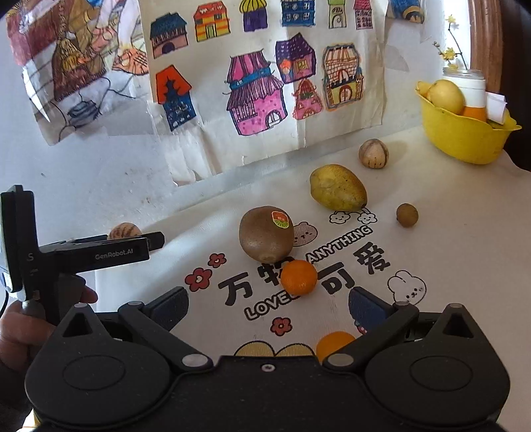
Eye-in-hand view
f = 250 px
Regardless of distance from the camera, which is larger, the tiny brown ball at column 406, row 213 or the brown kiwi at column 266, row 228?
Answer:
brown kiwi
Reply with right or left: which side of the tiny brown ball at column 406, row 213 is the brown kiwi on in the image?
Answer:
left
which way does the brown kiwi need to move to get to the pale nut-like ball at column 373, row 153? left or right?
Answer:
right
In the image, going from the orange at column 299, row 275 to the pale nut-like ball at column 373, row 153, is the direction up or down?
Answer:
up
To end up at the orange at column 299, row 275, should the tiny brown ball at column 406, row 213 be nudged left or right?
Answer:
left
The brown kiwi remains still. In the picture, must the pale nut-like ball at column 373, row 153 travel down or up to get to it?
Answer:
down
